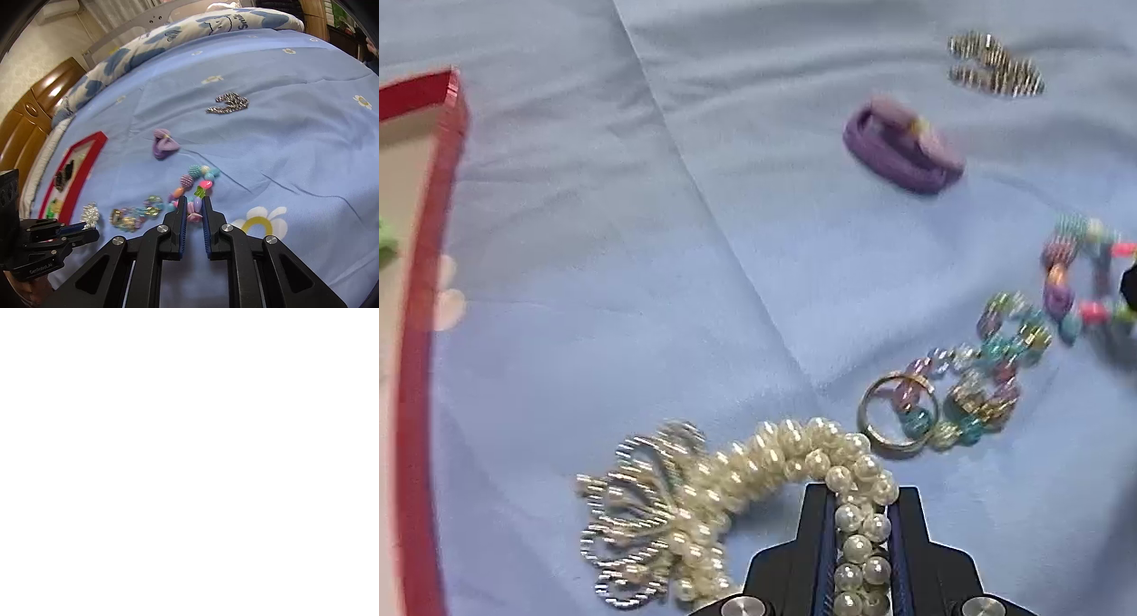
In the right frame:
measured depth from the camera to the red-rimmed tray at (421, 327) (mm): 152
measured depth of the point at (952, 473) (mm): 153
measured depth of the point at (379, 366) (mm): 157
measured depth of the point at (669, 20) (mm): 266
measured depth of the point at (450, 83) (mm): 197
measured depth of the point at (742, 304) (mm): 181
